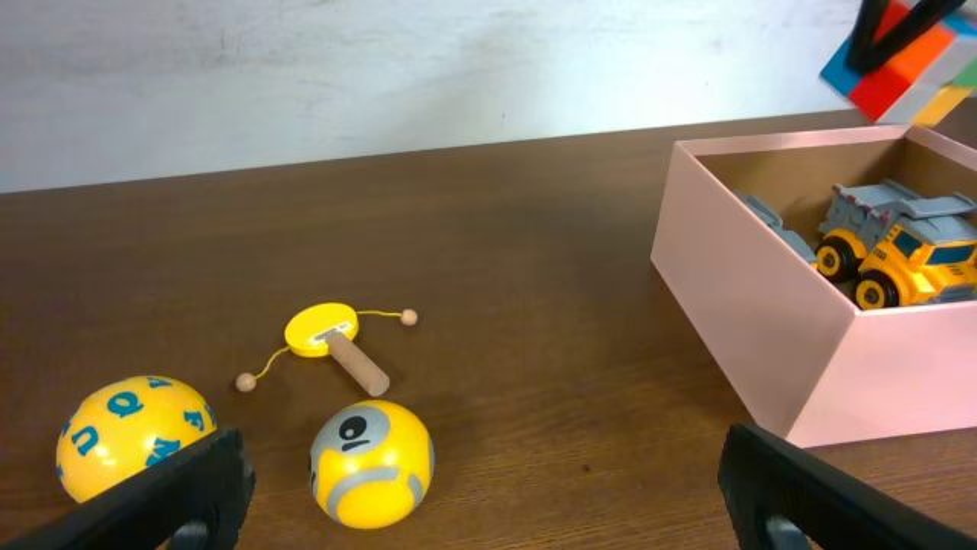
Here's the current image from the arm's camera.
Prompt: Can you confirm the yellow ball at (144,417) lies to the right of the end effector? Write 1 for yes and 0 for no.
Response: 0

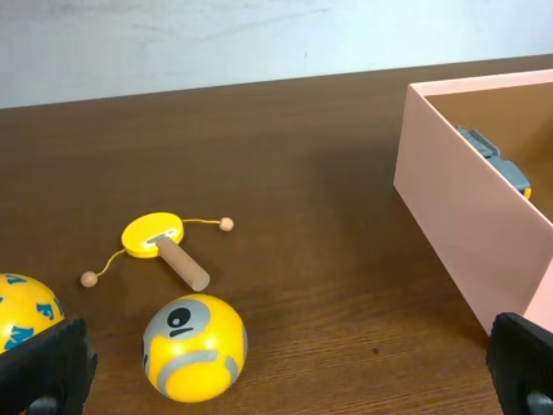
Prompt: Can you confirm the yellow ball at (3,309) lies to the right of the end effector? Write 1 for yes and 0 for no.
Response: 0

